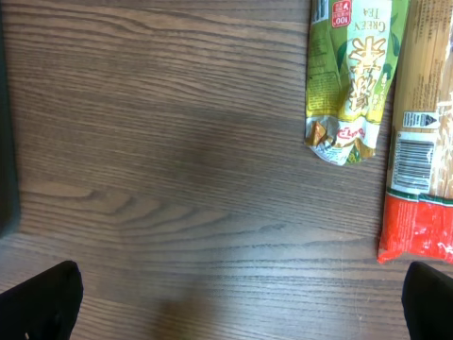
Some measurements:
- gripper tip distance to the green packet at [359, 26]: 0.17 m
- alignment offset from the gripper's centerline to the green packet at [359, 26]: right: 0.07 m, then up: 0.07 m
